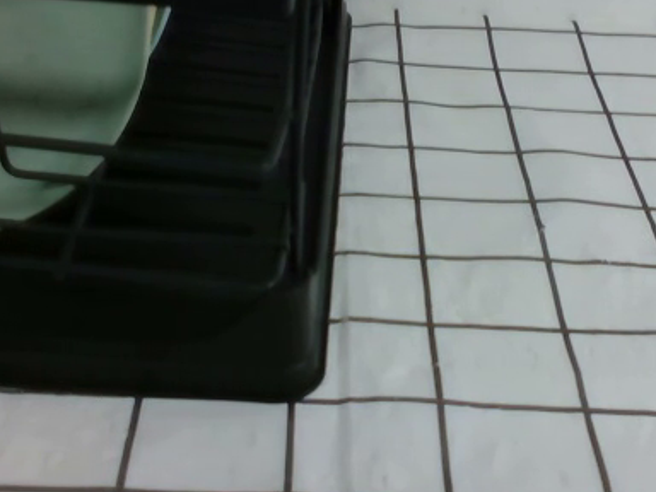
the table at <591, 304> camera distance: 0.416 meters.
